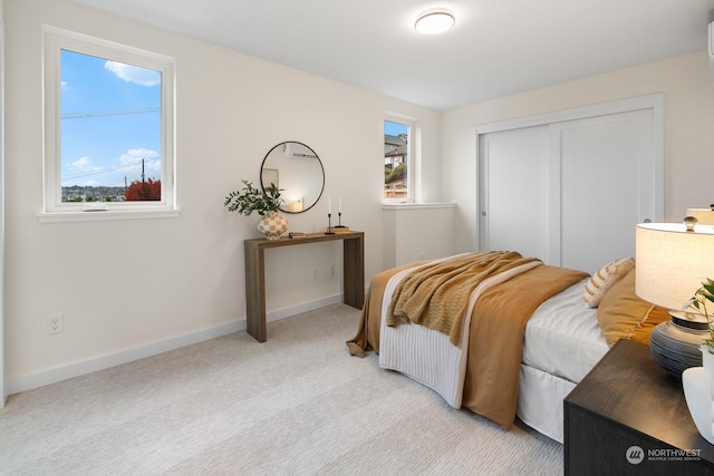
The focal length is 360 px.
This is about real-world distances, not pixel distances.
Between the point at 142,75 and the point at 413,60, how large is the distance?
7.22 feet

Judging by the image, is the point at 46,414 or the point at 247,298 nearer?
the point at 46,414

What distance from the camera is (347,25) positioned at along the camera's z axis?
2549mm

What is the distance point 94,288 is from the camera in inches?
94.6

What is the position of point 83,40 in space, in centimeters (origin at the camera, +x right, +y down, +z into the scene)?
(-181, -131, 237)

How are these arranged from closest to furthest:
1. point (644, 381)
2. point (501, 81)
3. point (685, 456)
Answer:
point (685, 456)
point (644, 381)
point (501, 81)

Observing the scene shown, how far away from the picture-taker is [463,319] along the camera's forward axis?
1.92m

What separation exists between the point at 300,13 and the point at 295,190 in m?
1.51

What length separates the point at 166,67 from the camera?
107 inches

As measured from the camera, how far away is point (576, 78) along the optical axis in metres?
3.71

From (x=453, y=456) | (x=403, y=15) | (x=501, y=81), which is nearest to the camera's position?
(x=453, y=456)

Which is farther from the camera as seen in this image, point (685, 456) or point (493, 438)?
point (493, 438)

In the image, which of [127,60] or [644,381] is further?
[127,60]

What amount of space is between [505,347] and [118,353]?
8.29ft

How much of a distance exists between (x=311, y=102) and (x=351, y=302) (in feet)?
6.91

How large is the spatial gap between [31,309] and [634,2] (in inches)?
167

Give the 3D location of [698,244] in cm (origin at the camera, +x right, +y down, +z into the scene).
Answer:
(96, 2, 100)

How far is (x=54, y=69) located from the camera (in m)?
2.26

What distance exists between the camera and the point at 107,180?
254 centimetres

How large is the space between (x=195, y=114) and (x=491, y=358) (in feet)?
8.85

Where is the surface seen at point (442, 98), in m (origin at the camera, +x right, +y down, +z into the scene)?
(1.05, -1.71, 4.40)

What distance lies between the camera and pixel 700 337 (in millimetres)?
1087

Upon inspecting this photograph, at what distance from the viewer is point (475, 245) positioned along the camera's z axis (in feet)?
15.7
